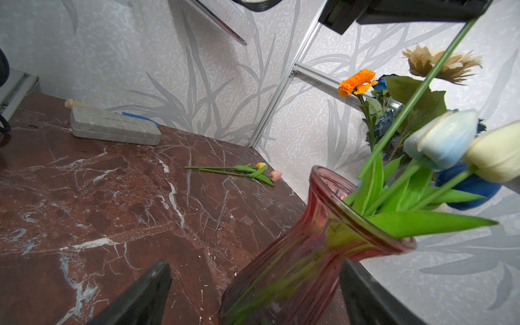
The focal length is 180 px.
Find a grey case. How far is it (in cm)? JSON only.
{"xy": [112, 129], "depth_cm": 39.0}
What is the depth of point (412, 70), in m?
0.30
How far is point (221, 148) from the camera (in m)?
0.68
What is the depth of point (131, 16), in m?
0.48
